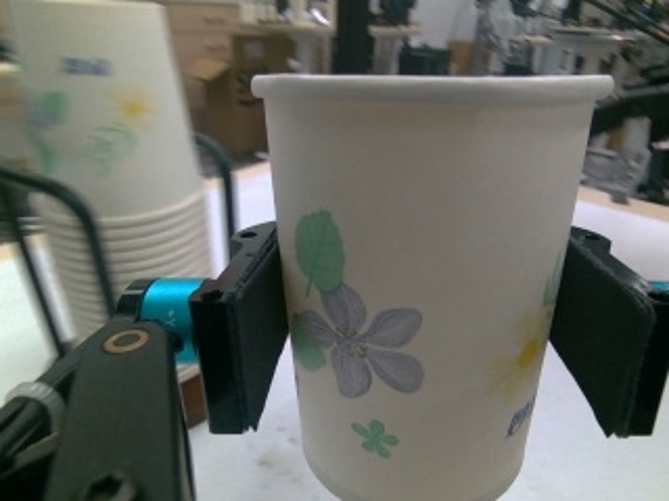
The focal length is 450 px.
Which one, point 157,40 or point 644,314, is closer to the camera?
point 644,314

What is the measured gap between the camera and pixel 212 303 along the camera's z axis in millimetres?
74

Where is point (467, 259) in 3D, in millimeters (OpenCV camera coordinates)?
(21, 1, 68)

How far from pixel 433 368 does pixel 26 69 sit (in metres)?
0.184

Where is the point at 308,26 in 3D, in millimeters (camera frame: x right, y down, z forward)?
(-116, -1029, 2078)

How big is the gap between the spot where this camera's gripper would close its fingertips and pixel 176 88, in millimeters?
144

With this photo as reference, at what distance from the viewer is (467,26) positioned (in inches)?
158.98

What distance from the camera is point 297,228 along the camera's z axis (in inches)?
3.08

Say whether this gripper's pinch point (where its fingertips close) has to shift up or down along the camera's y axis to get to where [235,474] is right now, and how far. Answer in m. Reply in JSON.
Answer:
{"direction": "down", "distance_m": 0.096}

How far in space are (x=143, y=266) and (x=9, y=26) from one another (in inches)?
3.93

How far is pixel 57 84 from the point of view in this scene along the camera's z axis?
0.172 metres

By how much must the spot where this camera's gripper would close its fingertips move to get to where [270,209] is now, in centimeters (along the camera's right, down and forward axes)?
(-8.5, -4.8, 36.6)

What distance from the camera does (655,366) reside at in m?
0.067

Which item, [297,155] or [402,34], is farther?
[402,34]

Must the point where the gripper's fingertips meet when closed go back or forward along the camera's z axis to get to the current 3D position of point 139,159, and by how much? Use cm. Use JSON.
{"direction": "forward", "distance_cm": 7.7}

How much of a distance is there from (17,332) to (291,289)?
0.937ft

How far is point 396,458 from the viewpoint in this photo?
0.277ft

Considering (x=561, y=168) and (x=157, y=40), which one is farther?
(x=157, y=40)

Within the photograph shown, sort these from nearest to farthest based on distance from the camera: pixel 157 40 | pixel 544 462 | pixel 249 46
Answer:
pixel 157 40, pixel 544 462, pixel 249 46

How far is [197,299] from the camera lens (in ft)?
0.245

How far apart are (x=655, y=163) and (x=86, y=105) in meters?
0.299

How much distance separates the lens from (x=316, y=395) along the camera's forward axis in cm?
9.1

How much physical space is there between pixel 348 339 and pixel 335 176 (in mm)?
29

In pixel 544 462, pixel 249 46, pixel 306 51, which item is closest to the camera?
pixel 544 462

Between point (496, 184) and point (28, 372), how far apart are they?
0.290 meters

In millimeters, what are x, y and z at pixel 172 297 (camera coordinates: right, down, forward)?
(-29, 8, 84)

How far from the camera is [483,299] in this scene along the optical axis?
2.82 inches
